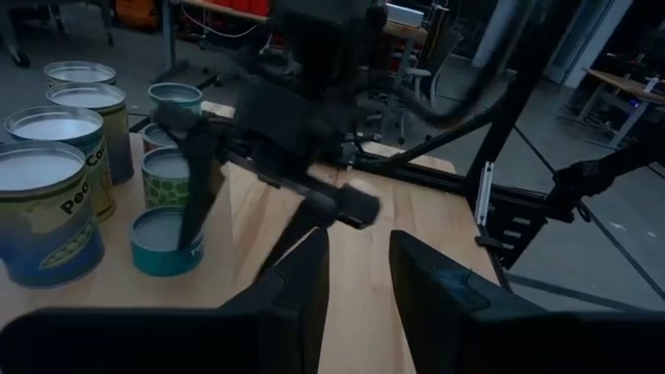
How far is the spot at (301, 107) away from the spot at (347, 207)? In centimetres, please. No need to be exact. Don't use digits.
Eight centimetres.
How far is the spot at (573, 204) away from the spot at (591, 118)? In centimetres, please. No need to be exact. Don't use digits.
Five hundred thirty-four centimetres.
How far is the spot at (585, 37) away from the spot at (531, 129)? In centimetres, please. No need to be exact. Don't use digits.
Two hundred twenty centimetres.
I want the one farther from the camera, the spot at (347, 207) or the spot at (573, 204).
The spot at (573, 204).
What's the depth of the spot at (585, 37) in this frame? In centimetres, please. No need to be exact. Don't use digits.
Five hundred fifteen centimetres.
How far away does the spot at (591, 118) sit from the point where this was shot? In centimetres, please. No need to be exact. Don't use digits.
Four hundred ninety-five centimetres.
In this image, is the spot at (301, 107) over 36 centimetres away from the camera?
No.
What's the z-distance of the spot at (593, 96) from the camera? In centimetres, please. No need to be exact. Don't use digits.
Four hundred eighty-seven centimetres.
